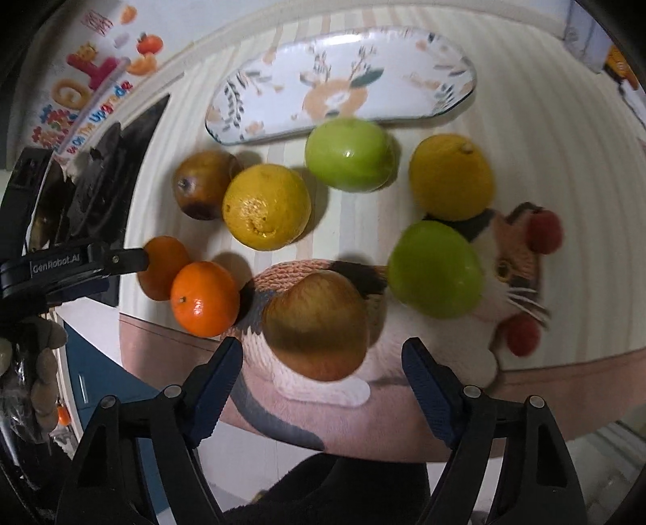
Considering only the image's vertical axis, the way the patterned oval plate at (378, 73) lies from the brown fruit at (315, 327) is up.
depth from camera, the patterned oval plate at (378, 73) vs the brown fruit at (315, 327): farther
